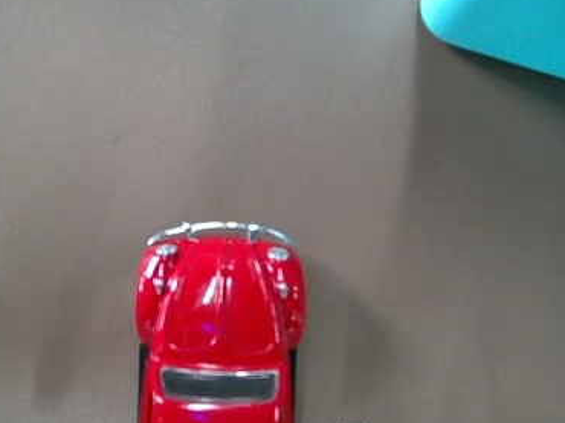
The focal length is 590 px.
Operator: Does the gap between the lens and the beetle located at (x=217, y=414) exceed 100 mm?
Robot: Yes.
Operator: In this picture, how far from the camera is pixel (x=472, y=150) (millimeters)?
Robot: 191
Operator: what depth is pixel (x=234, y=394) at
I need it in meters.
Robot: 0.148
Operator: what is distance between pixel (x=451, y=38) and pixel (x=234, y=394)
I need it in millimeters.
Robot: 123
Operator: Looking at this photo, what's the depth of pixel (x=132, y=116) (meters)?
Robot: 0.179
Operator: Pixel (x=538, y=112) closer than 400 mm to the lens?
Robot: Yes.
